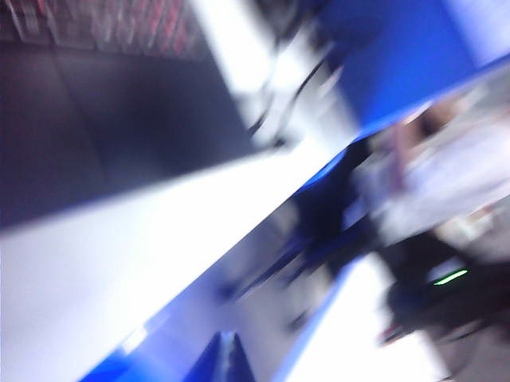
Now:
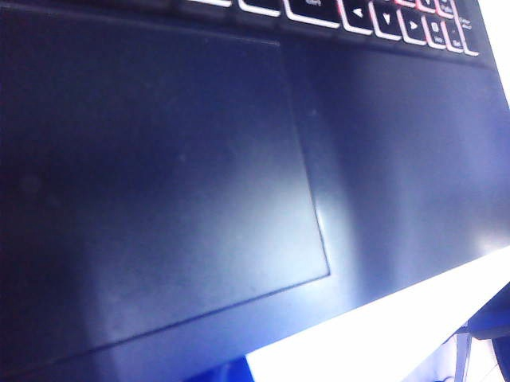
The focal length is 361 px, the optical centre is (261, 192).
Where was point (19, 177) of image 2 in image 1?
out of view
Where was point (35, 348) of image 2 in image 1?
out of view
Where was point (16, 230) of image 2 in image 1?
out of view
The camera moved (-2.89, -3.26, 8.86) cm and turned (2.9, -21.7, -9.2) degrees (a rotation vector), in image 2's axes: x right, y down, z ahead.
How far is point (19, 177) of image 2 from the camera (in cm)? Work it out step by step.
Match in image 1: out of view, so can't triangulate
Estimated depth ~ 6.6 cm
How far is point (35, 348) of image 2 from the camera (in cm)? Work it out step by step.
Match in image 1: out of view, so can't triangulate
Estimated depth ~ 6.2 cm
